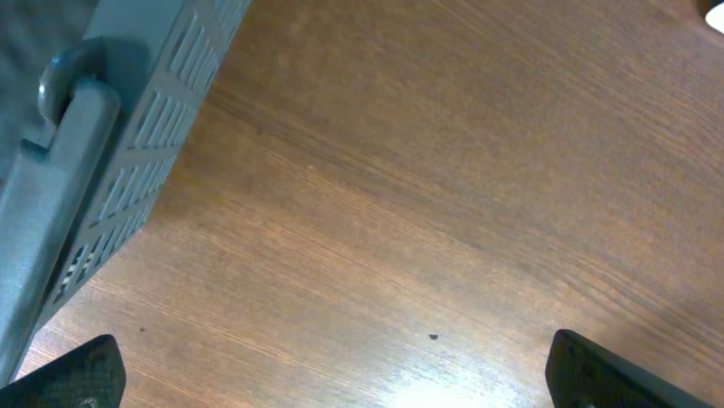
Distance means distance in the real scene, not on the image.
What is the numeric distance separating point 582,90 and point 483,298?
0.213 m

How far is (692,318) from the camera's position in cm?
45.4

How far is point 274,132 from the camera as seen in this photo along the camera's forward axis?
36.6 centimetres

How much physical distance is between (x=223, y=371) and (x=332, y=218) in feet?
0.554

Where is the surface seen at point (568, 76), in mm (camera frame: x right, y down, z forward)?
(189, -117, 404)

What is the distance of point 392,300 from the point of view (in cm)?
39.9

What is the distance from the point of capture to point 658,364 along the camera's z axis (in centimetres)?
45.3

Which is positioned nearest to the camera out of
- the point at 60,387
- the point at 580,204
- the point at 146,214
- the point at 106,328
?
the point at 60,387

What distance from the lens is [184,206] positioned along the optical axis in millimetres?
360

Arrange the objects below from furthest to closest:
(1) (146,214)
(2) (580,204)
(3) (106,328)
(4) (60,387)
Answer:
(2) (580,204) > (3) (106,328) > (1) (146,214) > (4) (60,387)

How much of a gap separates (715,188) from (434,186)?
0.946ft

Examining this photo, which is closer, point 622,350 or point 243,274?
point 243,274

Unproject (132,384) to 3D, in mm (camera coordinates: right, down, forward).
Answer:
(-202, 159, 368)

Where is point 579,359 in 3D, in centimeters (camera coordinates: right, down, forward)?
(4.2, 3.0, 8.6)

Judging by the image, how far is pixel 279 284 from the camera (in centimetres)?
38.0

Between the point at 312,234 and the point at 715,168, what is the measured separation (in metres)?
0.400

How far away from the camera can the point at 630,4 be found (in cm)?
40.7

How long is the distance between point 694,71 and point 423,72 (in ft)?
0.872

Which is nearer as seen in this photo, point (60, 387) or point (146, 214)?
point (60, 387)

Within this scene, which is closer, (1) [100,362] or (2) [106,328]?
(1) [100,362]

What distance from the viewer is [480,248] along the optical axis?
16.06 inches

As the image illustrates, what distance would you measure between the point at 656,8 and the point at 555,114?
5.40 inches

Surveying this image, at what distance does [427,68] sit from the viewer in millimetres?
382
